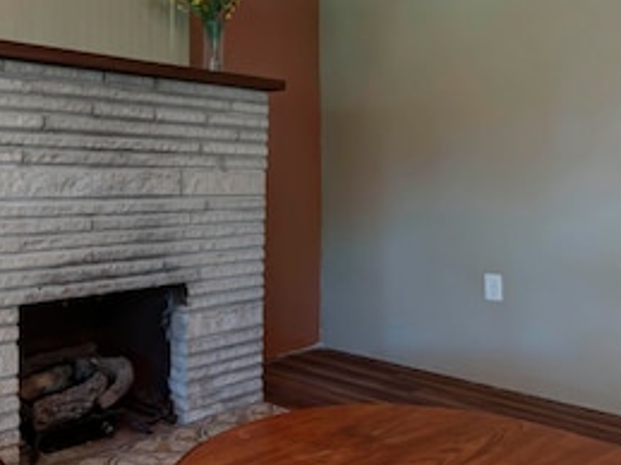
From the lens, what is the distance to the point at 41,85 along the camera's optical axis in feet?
7.10

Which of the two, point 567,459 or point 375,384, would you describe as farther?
point 375,384

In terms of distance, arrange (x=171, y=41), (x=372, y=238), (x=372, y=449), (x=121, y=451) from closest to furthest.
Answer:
(x=372, y=449) < (x=121, y=451) < (x=171, y=41) < (x=372, y=238)

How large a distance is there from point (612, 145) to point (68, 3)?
93.4 inches

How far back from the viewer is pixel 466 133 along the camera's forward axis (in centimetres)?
352

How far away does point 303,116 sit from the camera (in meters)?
3.96

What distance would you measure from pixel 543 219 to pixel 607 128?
484 millimetres

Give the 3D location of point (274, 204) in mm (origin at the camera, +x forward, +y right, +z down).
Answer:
(3803, -216, -160)

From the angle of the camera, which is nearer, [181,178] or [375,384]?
[181,178]

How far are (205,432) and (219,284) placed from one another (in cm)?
60

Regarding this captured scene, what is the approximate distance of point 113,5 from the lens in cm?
280

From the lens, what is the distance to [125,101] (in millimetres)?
2454

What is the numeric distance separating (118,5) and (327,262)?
1.94 metres

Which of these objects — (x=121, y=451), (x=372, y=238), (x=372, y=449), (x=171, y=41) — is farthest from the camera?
(x=372, y=238)

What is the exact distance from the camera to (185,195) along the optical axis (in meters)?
2.75

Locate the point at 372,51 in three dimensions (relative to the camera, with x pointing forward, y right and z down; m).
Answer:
(3.82, 0.33, -1.01)

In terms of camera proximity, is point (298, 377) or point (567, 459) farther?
point (298, 377)

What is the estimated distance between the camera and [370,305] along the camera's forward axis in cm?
393

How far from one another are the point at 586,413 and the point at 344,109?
193cm

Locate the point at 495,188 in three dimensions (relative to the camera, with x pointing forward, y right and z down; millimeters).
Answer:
(3460, 864, -225)

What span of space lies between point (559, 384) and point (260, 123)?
5.91 ft

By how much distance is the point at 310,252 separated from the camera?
406 cm

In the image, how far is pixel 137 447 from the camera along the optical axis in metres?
2.56
